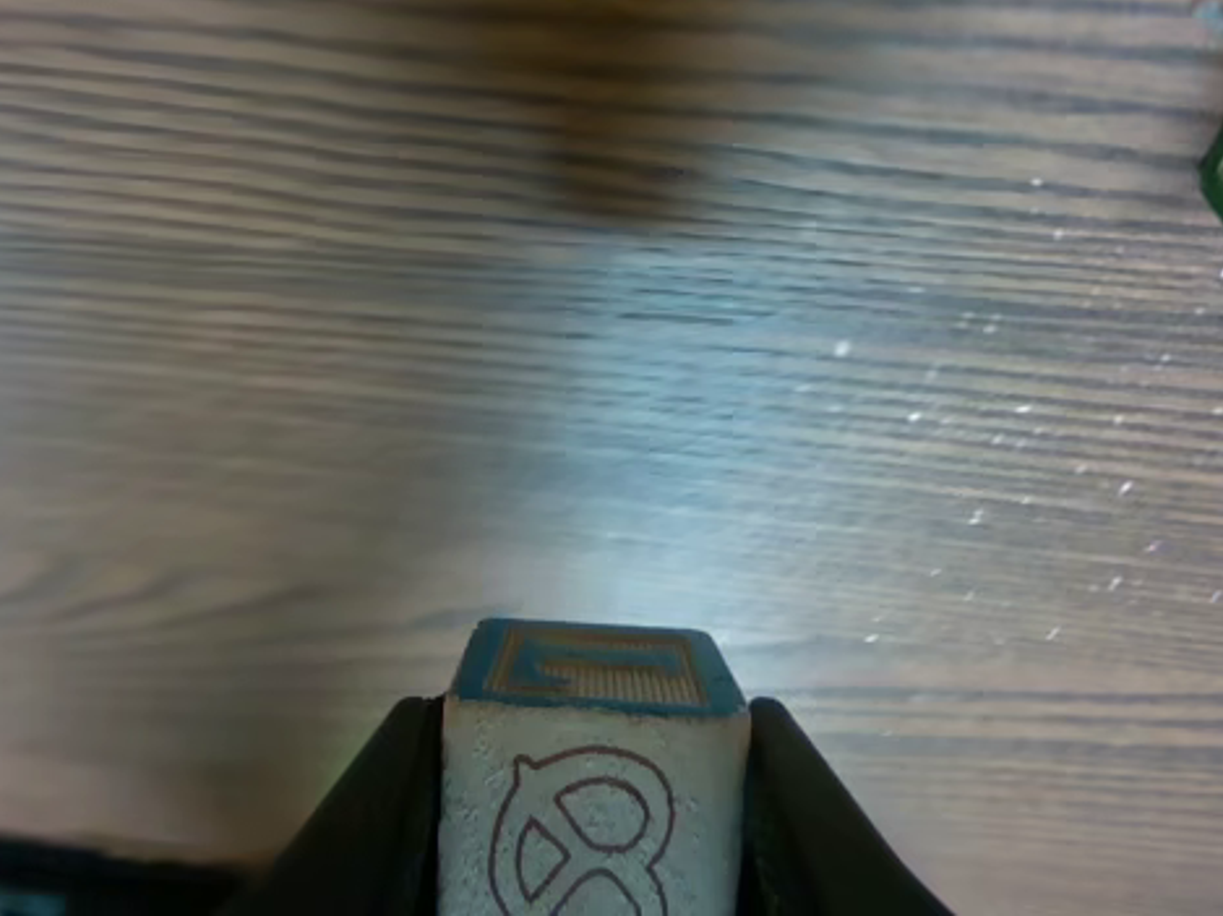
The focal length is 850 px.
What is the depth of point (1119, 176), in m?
0.114
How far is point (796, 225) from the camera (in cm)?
12.5
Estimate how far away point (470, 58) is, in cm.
11.6
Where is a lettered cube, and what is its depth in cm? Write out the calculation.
Pixel: (598, 721)
Edge pixels: (445, 765), (742, 777)
Size in pixels = √((742 − 445)² + (777 − 765)²) = 297 px
Physical size ≈ 2.9 cm
Depth = focal length × physical size ÷ size in pixels = 850 × 2.9 ÷ 297 = 8.3 cm
